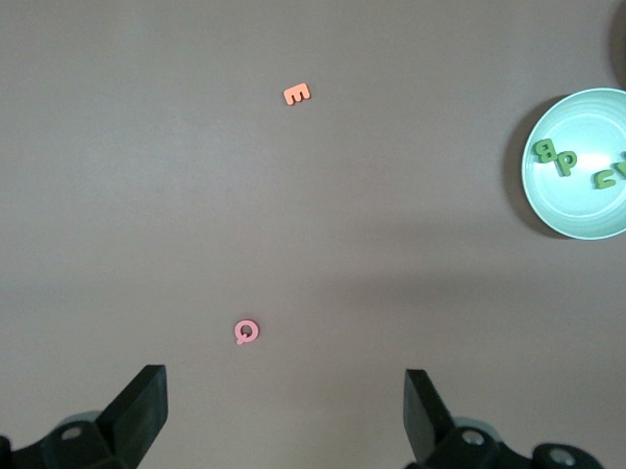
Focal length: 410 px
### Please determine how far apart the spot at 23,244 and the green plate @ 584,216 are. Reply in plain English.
The real-world distance between the spot at 23,244 and the green plate @ 584,216 is approximately 782 mm.

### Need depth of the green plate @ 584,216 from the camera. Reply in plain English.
The green plate @ 584,216 is at a depth of 556 mm.

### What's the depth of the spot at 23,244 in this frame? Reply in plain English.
The z-distance from the camera to the spot at 23,244 is 557 mm.

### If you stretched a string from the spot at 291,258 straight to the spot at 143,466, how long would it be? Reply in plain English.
The spot at 291,258 and the spot at 143,466 sit about 387 mm from each other.

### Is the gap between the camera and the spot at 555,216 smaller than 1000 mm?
yes

